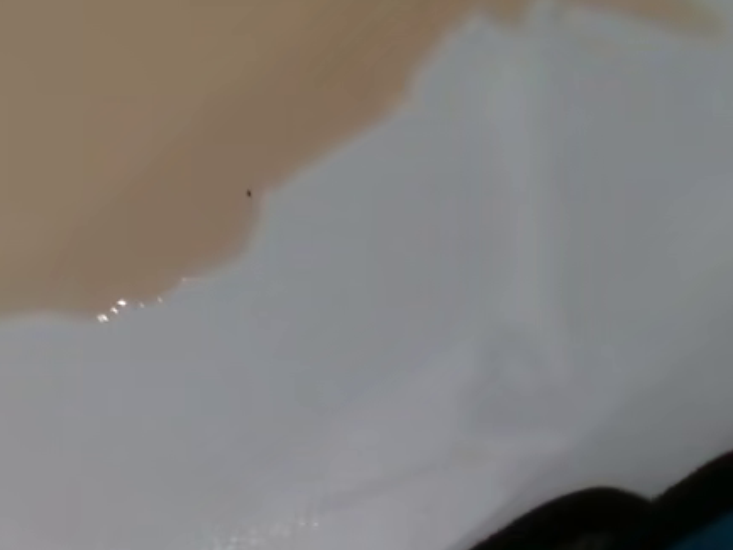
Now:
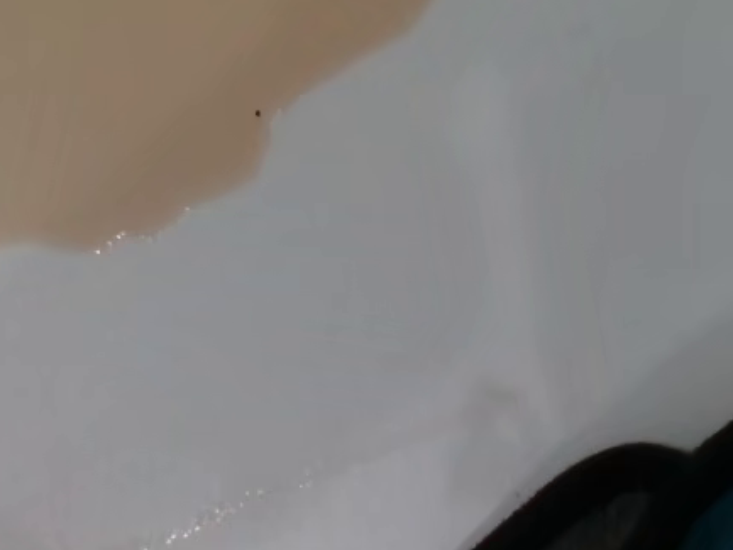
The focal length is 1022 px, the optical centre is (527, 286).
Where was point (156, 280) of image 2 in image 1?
[173, 357]
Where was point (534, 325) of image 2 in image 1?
[510, 400]
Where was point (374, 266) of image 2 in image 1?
[368, 345]
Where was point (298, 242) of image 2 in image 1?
[300, 324]
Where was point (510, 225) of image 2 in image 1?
[489, 309]
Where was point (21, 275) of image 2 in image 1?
[53, 351]
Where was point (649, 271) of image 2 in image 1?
[613, 352]
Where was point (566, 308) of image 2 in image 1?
[538, 385]
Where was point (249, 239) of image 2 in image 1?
[257, 321]
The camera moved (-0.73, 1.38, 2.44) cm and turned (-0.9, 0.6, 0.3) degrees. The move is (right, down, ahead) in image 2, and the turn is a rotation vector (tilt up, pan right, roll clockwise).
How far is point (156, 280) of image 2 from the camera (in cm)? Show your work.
Match in image 1: (173, 357)
Lens distortion: small
With the camera's turn undone = (173, 357) rotated by (0.9, -0.6, -0.3) degrees = (162, 343)
Shift in y = 343 - 280 = 63 px
Pixels from centre = 343 - 286 = 57 px
Depth = (focal length * move down - pixels from centre * move ahead) / shift = (1022 * 1.38 - 57 * 2.44) / 63 = (1410.36 - 139.08) / 63 = 1271.28 / 63 = 20.2 cm
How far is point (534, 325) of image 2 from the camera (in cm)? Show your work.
Match in image 1: (510, 400)
Lens distortion: small
With the camera's turn undone = (510, 400) rotated by (0.9, -0.6, -0.3) degrees = (500, 384)
Shift in y = 384 - 325 = 59 px
Pixels from centre = 384 - 286 = 98 px
Depth = (focal length * move down - pixels from centre * move ahead) / shift = (1022 * 1.38 - 98 * 2.44) / 59 = (1410.36 - 239.12) / 59 = 1171.24 / 59 = 19.9 cm
